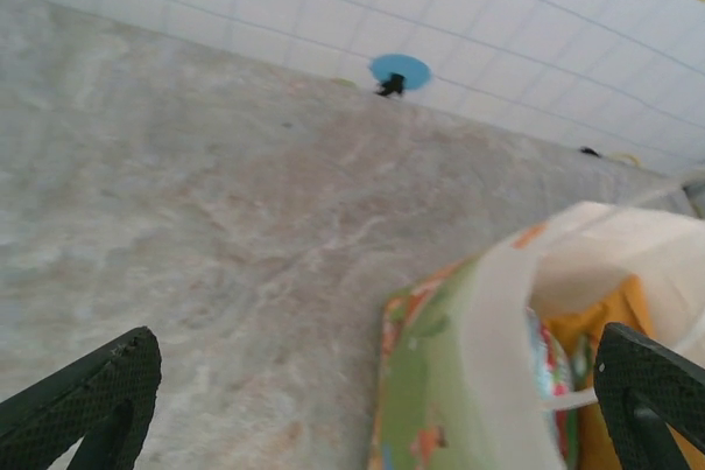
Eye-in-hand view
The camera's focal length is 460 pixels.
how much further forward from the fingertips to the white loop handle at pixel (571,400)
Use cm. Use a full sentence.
To be level with the white loop handle at pixel (571,400), the gripper must still advance 11.6 centimetres.
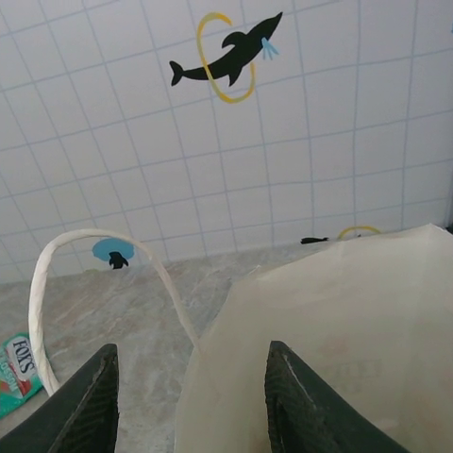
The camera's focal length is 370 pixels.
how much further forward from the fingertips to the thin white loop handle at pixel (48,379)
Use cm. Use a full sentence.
To be level with the thin white loop handle at pixel (48,379), the gripper must still advance 0.7 centimetres.
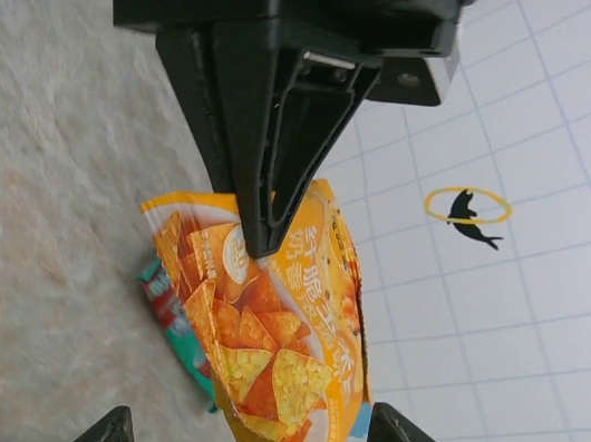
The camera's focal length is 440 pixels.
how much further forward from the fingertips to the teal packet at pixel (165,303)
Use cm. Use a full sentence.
To be level with the teal packet at pixel (165,303), the gripper must still advance 25.5 centimetres.
